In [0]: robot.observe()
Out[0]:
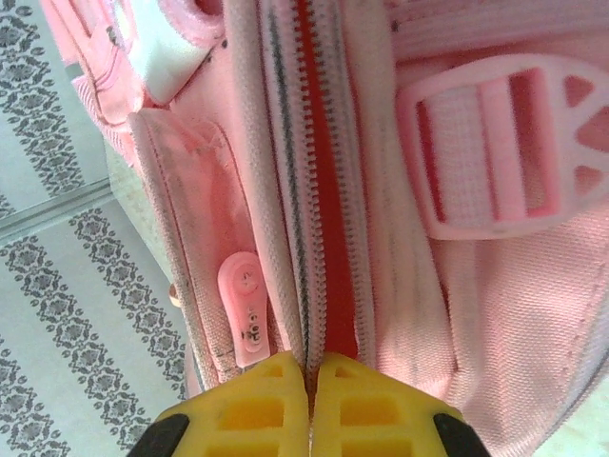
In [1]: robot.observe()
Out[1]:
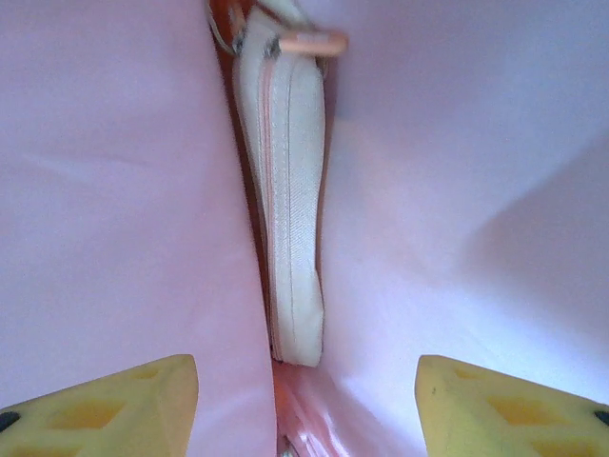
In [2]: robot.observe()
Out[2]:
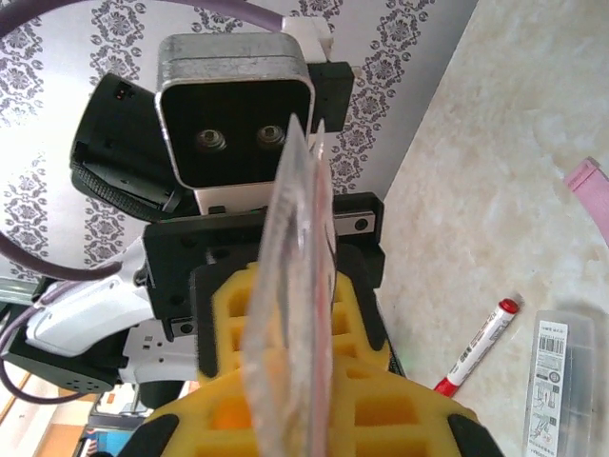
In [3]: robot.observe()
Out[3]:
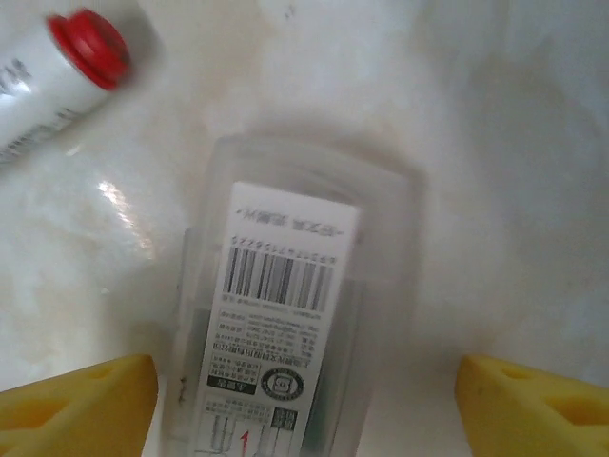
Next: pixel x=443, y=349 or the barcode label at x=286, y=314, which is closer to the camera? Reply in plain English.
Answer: The nearer to the camera, of pixel x=443, y=349 and the barcode label at x=286, y=314, is the barcode label at x=286, y=314.
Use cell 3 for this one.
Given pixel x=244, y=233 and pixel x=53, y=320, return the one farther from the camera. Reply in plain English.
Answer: Of pixel x=244, y=233 and pixel x=53, y=320, the one with the larger depth is pixel x=53, y=320.
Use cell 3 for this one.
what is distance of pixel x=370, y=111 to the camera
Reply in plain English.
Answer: Pixel x=370, y=111 has a depth from the camera of 8.5 cm.
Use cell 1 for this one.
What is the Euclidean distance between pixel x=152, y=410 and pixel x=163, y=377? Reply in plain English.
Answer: The segment joining pixel x=152, y=410 and pixel x=163, y=377 has a length of 0.9 cm.
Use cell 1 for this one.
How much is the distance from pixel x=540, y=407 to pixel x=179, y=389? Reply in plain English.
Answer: From pixel x=540, y=407 to pixel x=179, y=389 it is 7.3 cm.
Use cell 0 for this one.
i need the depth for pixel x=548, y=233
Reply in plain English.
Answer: Judging by eye, pixel x=548, y=233 is 8.6 cm from the camera.
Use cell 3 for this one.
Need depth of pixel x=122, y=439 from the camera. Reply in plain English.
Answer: The camera is separated from pixel x=122, y=439 by 7.7 cm.
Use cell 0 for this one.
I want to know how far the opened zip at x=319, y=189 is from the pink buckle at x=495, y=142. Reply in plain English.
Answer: The direct distance between the opened zip at x=319, y=189 and the pink buckle at x=495, y=142 works out to 3.9 cm.
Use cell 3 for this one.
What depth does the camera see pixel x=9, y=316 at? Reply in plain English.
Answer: Pixel x=9, y=316 is at a depth of 9.5 cm.
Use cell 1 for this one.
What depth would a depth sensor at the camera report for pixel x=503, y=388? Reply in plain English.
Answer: Along the camera's viewing axis, pixel x=503, y=388 is 7.3 cm out.
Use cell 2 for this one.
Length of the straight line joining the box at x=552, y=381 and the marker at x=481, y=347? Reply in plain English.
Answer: distance from the box at x=552, y=381 to the marker at x=481, y=347 is roughly 8.4 cm
